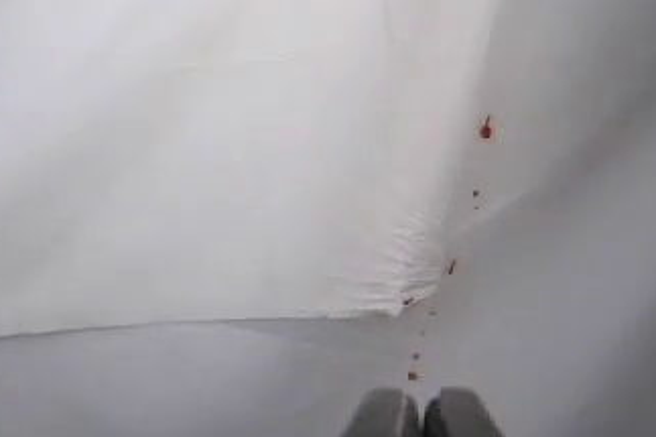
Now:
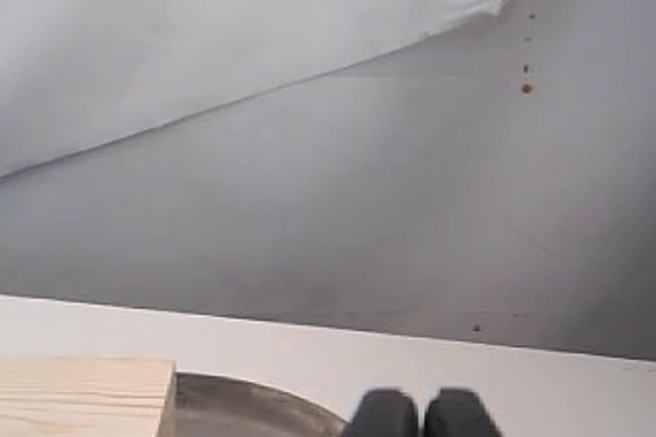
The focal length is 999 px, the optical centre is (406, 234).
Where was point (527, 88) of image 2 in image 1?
[412, 375]
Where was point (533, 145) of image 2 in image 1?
hidden
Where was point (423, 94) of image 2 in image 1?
[310, 362]
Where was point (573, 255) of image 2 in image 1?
out of view
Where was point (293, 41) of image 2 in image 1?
[195, 284]
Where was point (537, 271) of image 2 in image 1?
out of view
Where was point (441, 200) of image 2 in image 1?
out of view
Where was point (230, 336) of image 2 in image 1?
out of view
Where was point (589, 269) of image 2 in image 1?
out of view
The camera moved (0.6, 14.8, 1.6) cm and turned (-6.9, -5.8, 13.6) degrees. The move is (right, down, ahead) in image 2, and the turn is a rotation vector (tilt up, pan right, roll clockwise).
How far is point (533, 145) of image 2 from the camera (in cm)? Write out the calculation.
In image 1: hidden, so can't triangulate
Depth by eye ≈ 97.6 cm
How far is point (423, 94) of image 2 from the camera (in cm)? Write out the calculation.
In image 1: (310, 362)
Lens distortion: small
Corrected for the turn = (310, 362) rotated by (6.9, 5.8, -13.6) degrees = (429, 249)
Parallax in y = 249 - 94 = 155 px
Pixels from centre = 249 - 234 = 15 px
Depth = (focal length * move down - pixels from centre * move ahead) / parallax = (999 * 14.8 - 15 * 1.6) / 155 = (14785.2 - 24) / 155 = 14761.2 / 155 = 95.2 cm
